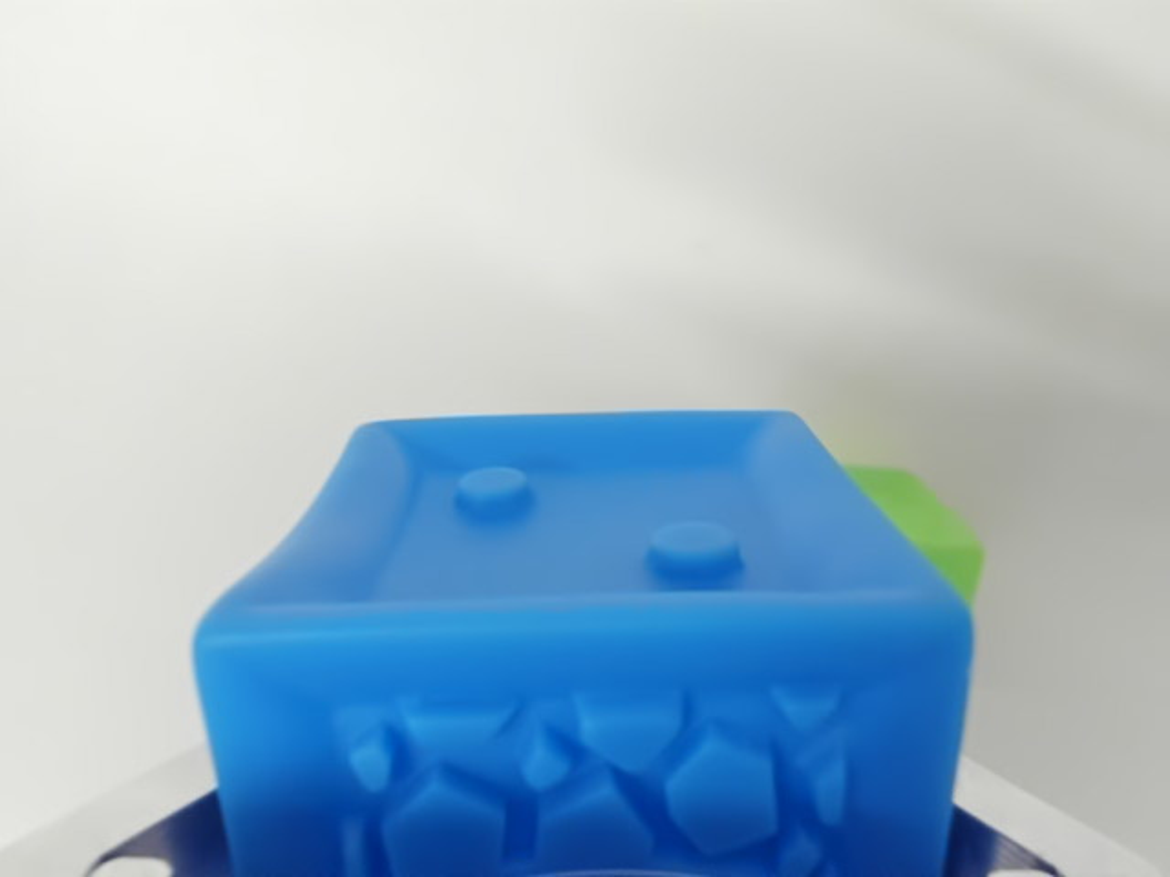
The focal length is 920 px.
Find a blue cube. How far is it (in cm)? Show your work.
Position in the image: (574, 640)
Endpoints: (196, 644), (969, 644)
Size in the image = 969 − 196 = 773 px
Actual size ≈ 5.8 cm
Distance from the camera = focal length × actual size ÷ size in the image = 920 × 5.8 ÷ 773 = 6.9 cm
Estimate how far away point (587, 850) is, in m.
0.073
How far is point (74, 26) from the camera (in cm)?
22.8
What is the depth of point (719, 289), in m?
0.246
